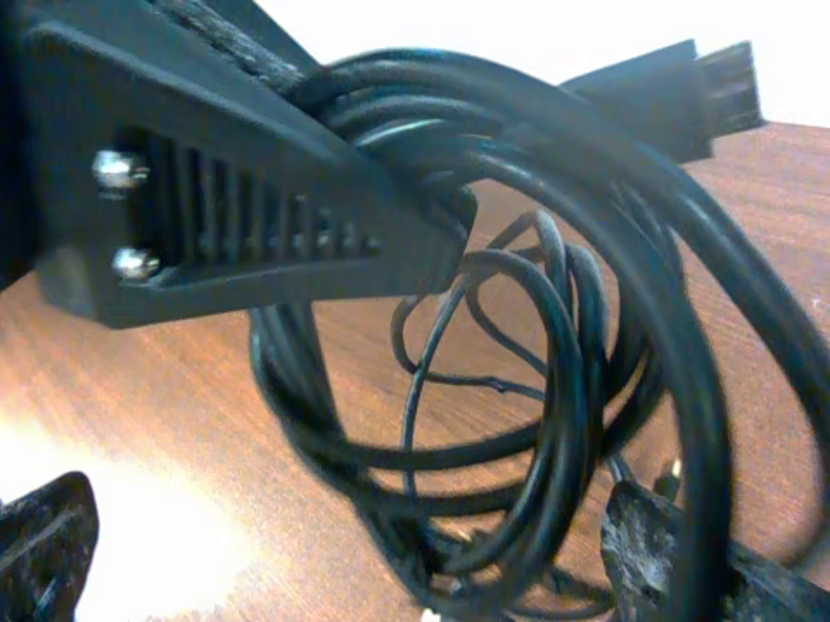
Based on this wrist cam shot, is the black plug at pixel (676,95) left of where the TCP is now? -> Nope
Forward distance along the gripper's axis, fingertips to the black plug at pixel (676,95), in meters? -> 0.009 m.
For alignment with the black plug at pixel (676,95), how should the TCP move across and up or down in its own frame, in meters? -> Right: 0.044 m, up: 0.066 m.
